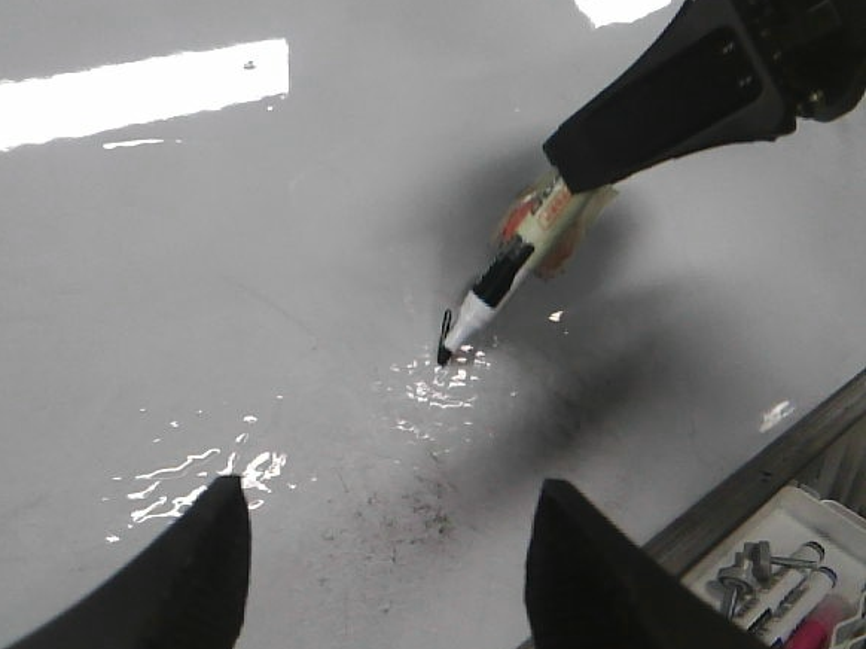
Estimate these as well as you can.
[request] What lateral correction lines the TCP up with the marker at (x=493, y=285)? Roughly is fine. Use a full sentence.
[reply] I need to move sideways to line up with the marker at (x=493, y=285), and the move is 0.04 m right.
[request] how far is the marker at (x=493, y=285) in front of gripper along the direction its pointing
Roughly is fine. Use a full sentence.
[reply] Looking down the gripper's axis, the fingertips are behind the marker at (x=493, y=285) by 0.17 m.
